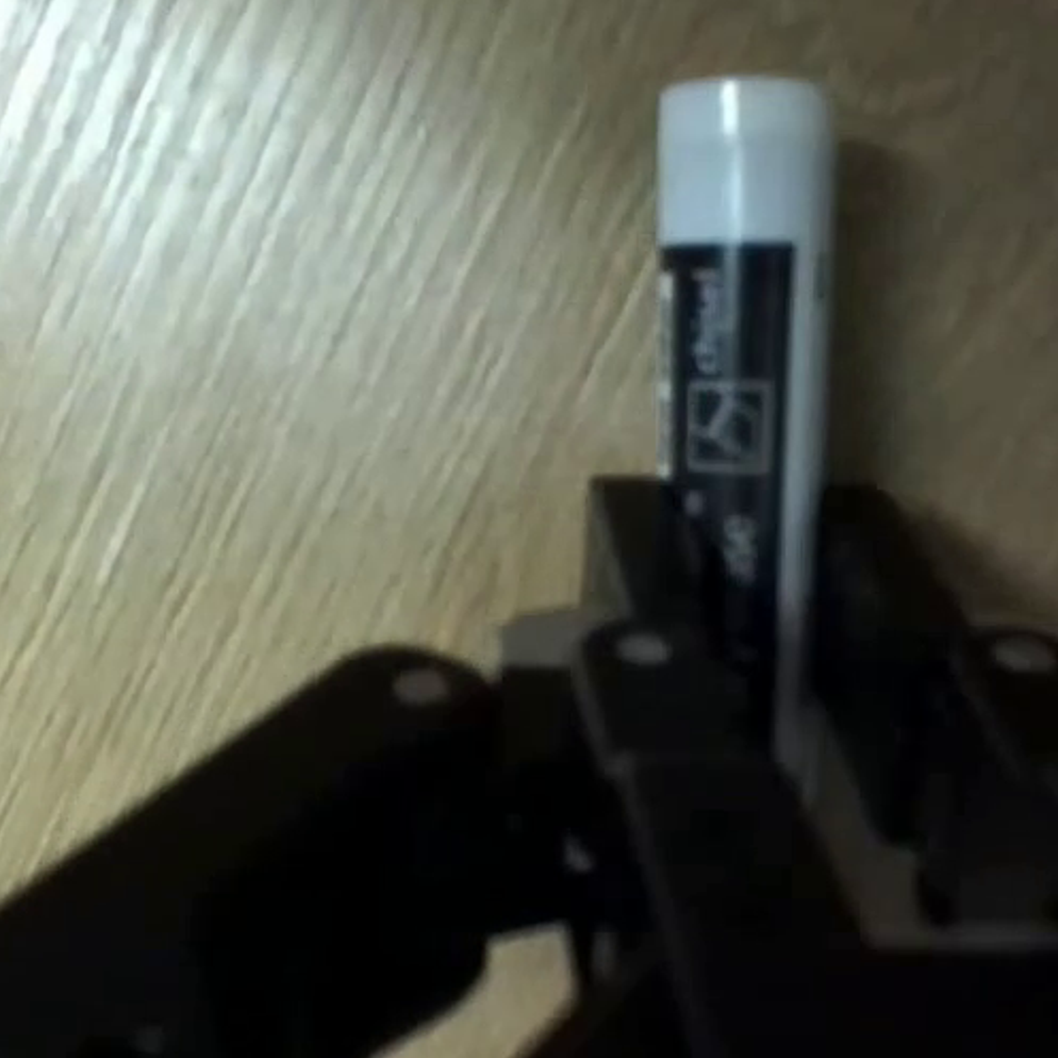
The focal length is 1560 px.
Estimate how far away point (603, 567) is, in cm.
15.5
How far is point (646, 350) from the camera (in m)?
0.193
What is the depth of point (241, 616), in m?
0.202
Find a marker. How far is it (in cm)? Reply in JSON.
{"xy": [744, 154], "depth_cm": 15.9}
